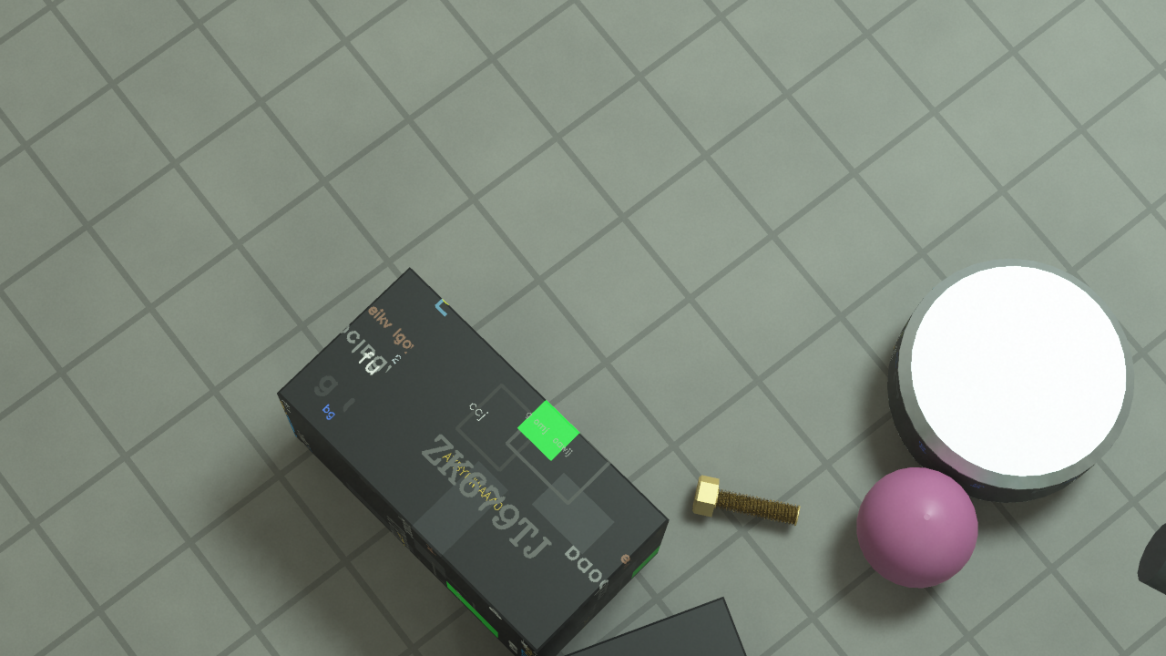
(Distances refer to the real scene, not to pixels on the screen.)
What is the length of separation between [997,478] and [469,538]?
191 mm

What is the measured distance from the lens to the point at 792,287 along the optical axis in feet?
2.943

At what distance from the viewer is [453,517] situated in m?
0.799

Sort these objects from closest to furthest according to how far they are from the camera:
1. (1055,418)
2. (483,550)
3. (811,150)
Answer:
(483,550) → (1055,418) → (811,150)

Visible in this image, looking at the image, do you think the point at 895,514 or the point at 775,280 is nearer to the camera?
the point at 895,514

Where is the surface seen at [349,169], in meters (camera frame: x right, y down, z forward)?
(-0.088, -0.060, 0.904)

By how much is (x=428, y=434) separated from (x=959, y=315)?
0.198 meters

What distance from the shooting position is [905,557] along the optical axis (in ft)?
2.741

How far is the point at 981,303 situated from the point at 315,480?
0.818 ft

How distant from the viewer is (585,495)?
0.802 m

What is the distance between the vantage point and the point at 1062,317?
2.823 feet

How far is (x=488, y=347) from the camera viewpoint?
0.814 m

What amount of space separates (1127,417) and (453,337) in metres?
0.244

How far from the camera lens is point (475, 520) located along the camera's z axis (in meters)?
0.799

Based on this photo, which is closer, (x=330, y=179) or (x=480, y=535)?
(x=480, y=535)

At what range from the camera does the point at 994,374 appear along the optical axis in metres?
0.855

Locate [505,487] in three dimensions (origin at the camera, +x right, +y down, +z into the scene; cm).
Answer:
(-2.6, 5.3, 80.2)
